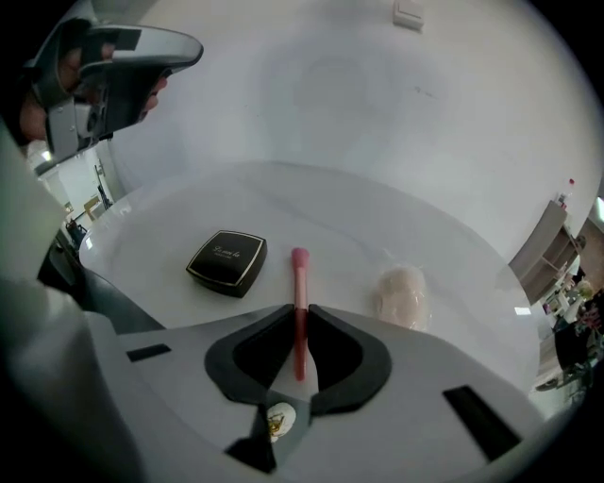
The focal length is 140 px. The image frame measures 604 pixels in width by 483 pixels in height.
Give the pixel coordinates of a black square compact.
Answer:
(226, 262)

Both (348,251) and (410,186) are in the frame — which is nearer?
(348,251)

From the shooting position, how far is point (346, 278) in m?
0.187

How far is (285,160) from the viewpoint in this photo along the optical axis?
509 millimetres

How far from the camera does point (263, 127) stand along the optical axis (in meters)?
0.447

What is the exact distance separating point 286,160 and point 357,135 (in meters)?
0.269

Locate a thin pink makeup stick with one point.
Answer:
(299, 279)

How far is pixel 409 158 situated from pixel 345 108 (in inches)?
10.38

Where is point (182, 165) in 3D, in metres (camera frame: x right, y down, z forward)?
(-0.716, -0.430, 0.652)

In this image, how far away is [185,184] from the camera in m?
0.366

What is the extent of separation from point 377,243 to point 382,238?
2.3cm

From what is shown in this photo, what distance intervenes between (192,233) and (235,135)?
500 millimetres

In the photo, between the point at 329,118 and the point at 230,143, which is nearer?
the point at 329,118

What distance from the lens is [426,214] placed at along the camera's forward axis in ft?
1.124

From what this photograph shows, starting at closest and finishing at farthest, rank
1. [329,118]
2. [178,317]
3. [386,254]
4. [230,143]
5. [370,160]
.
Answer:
[178,317] < [386,254] < [329,118] < [370,160] < [230,143]

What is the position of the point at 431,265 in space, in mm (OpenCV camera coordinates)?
(244, 53, 214)

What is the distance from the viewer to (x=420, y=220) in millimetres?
313

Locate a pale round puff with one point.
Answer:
(402, 292)

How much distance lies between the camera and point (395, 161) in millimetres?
398

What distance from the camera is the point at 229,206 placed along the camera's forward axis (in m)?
0.284
